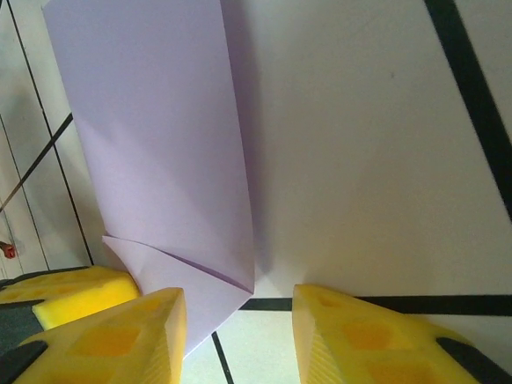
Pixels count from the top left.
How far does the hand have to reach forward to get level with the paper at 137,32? 0.054 m
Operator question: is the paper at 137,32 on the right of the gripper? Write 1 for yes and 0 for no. 0
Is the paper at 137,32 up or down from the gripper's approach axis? up
